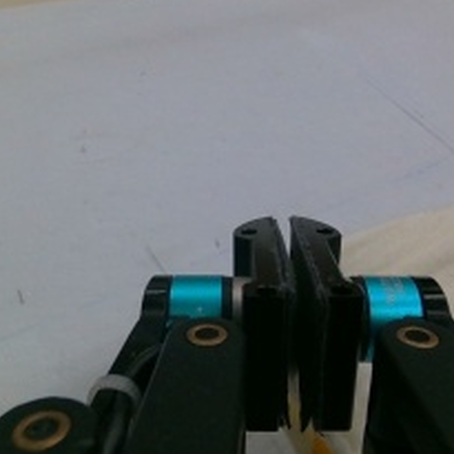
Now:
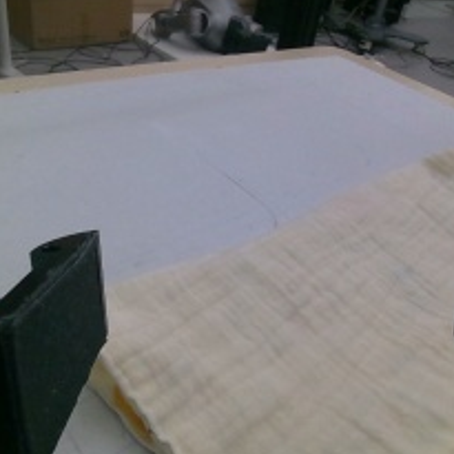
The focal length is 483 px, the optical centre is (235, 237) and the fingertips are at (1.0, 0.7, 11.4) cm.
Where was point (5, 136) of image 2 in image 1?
[125, 47]
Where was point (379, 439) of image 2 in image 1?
out of view
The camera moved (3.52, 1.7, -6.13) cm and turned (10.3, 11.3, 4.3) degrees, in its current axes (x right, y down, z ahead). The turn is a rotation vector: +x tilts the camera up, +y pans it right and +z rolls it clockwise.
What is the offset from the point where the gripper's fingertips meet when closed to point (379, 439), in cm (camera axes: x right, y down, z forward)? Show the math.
Same point in image 1: out of view, so can't triangulate
Estimated depth ~ 18.2 cm
Right of the camera = (x - centre x) * depth / focal length = (379 - 235) * 18.2 / 483 = 5.4 cm
Down from the camera = (y - centre y) * depth / focal length = (439 - 237) * 18.2 / 483 = 7.6 cm
From the fingertips = (right, down, depth) - fingertips = (5.4, 7.6, 18.2) - (1.0, 0.7, 11.4) = (4.4, 6.9, 6.8) cm
Between the fingers? no
